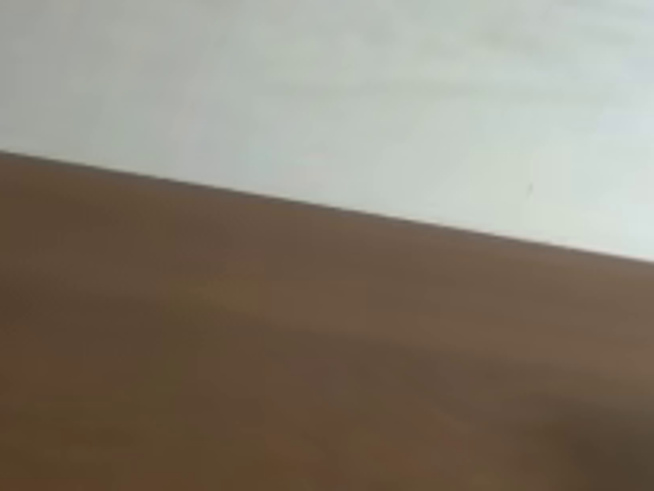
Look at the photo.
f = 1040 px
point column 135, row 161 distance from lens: 623 millimeters
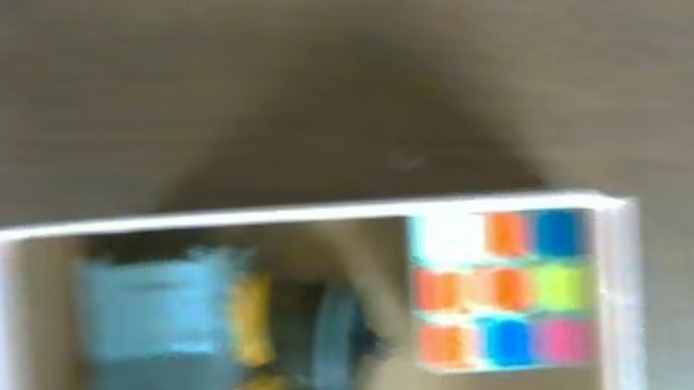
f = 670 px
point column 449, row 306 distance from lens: 232 millimeters
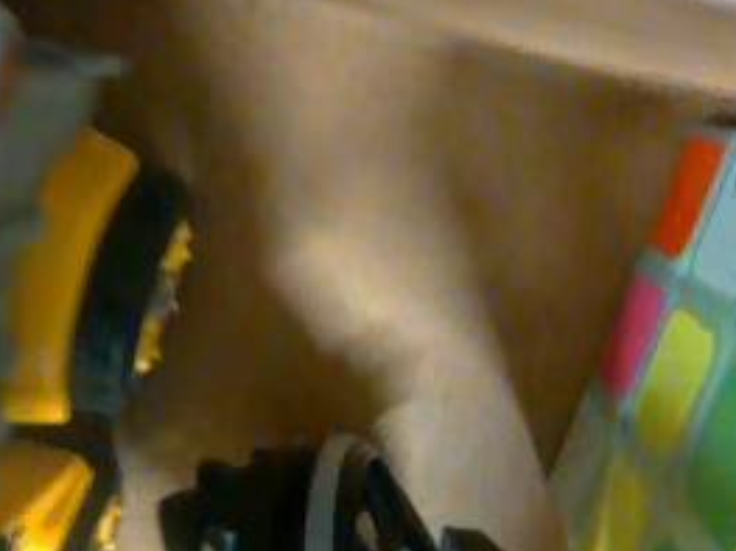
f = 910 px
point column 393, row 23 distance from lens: 125 millimeters
